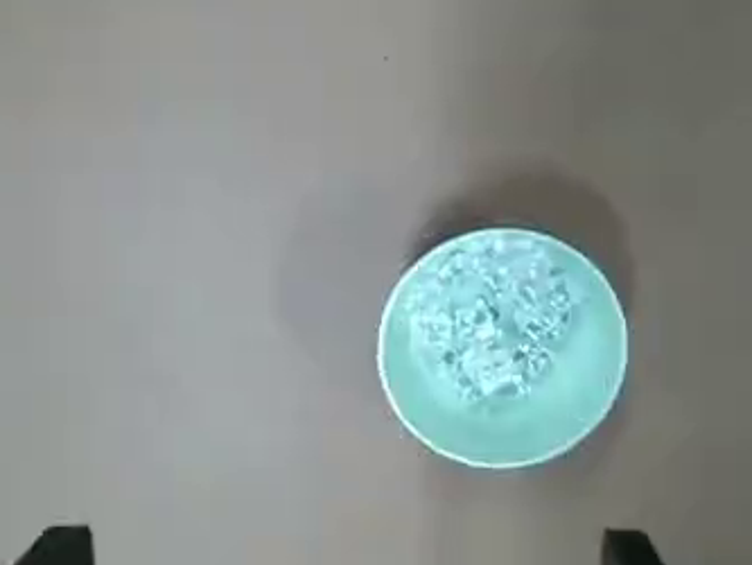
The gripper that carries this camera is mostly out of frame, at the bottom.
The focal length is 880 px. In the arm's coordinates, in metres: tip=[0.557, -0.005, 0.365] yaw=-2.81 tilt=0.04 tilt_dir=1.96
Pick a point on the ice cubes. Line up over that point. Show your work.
Ice cubes: at (488, 317)
Where the gripper would land: (393, 240)
Error right in the picture ≈ 0.055 m
Error up in the picture ≈ -0.043 m
Picture right, in the arm's axes = (cos(yaw), sin(yaw)) = (cos(-2.81), sin(-2.81)) = (-0.946, -0.326)
Picture up, in the arm's axes = (-sin(yaw), cos(yaw)) = (0.326, -0.946)
Move = error right × picture right + error up × picture up = 0.055 × (-0.946, -0.326) + (-0.043) × (0.326, -0.946) = (-0.066, 0.023) m
Goal = tip + move = (0.557, -0.005) + (-0.066, 0.023) = (0.491, 0.018) m
Length of the move = √((-0.066)² + 0.023²) = 0.070 m
Lined up to begin with (within 0.02 m)? 0.070 ≥ 0.02, so no
